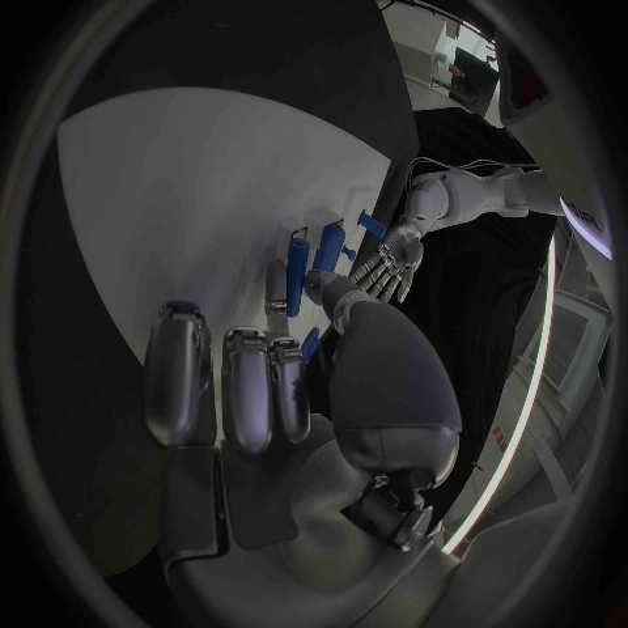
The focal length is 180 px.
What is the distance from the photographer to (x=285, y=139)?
0.316 feet

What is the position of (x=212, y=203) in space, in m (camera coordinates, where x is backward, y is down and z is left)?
(-0.082, -0.048, 0.054)

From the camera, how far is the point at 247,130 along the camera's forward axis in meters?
0.074

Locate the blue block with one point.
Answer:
(321, 255)

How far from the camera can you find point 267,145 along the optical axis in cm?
8.9

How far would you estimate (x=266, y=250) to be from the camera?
0.141 metres

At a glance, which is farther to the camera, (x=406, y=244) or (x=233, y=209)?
(x=406, y=244)

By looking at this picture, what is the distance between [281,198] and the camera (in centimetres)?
12.4

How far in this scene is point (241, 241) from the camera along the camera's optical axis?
4.51 inches

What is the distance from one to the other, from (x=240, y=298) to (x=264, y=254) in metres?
0.037

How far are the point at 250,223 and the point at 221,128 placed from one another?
0.055m

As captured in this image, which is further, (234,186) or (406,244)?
(406,244)

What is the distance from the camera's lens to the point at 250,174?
0.092 metres

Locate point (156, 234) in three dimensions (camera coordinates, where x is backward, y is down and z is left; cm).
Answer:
(-6.4, -3.0, 7.5)

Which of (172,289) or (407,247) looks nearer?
(172,289)

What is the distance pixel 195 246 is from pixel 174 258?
0.044 feet

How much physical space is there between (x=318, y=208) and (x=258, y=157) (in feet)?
0.297

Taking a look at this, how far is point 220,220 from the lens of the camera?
92 millimetres
